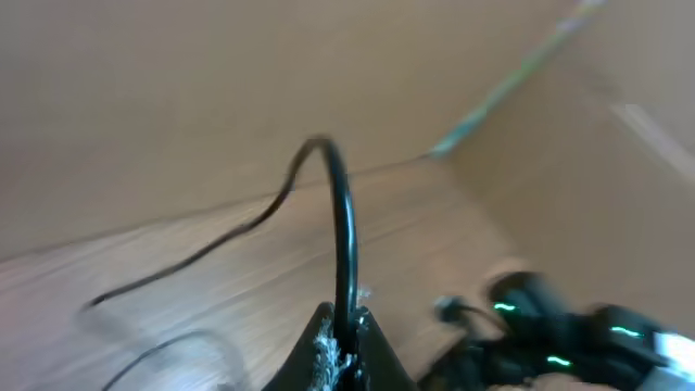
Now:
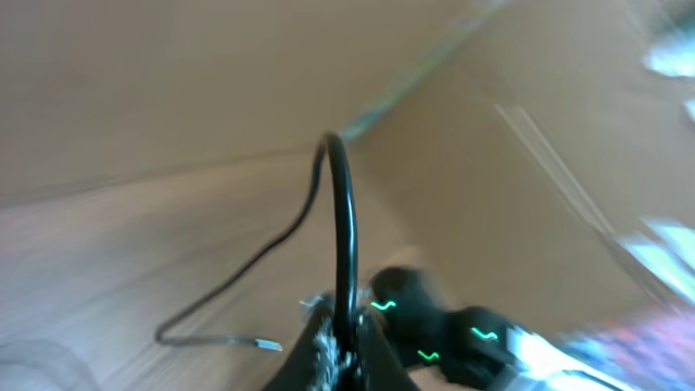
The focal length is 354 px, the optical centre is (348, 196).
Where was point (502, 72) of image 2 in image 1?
[608, 68]
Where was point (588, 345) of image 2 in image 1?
out of view
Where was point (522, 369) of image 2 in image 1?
[678, 382]
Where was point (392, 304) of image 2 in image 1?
[515, 307]
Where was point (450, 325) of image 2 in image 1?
[579, 326]
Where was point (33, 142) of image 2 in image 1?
[196, 171]
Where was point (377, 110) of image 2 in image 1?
[468, 122]
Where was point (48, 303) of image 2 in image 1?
[206, 303]
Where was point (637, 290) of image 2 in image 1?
out of view
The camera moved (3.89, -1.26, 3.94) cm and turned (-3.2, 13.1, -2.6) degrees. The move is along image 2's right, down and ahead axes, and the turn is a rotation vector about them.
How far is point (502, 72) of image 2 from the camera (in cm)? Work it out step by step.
In image 1: (608, 68)
Lens distortion: small
Corrected for the turn = (608, 68) rotated by (3.2, -13.1, 2.6) degrees = (508, 72)
Disparity in x = 508 - 502 = 6 px, too small to triangulate
Depth: about 89.4 cm
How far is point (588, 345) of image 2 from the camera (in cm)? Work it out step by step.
In image 1: out of view, so can't triangulate
Depth: about 94.2 cm
